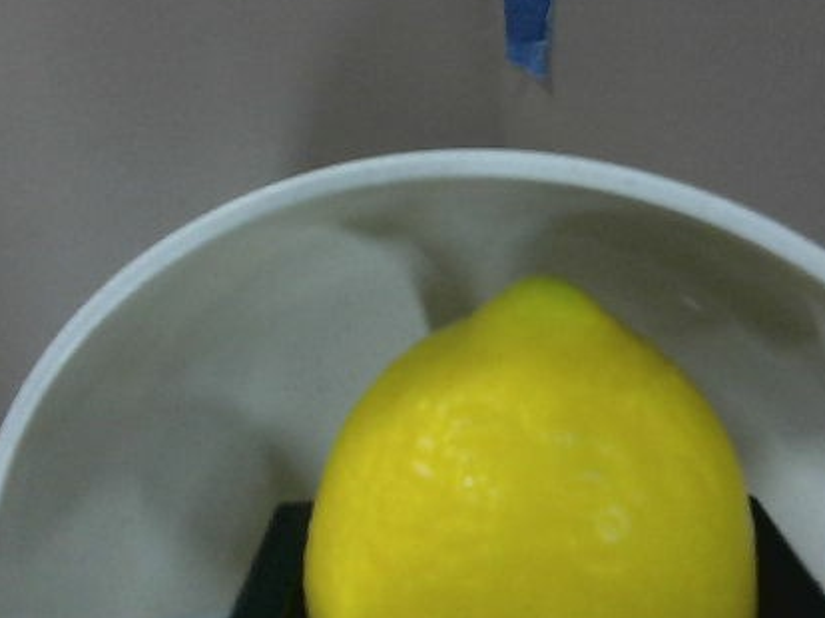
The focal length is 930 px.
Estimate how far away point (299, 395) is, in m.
0.18
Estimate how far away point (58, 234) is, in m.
0.20
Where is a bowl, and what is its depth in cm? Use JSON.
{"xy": [186, 403], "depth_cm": 16.5}
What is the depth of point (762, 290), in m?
0.15
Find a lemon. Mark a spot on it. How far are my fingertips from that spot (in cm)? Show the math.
Where the fingertips would meet: pixel (512, 543), depth ≈ 16.0 cm
Lemon: pixel (531, 517), depth ≈ 12.2 cm
Ahead = object depth - fingertip depth = 12.2 - 16.0 = -3.8 cm
Right of the fingertips ≈ 0.0 cm
Down from the fingertips ≈ -1.7 cm
Total distance = √(ahead² + right² + down²) = √((-3.8)² + 0.0² + (-1.7)²) = 4.2 cm
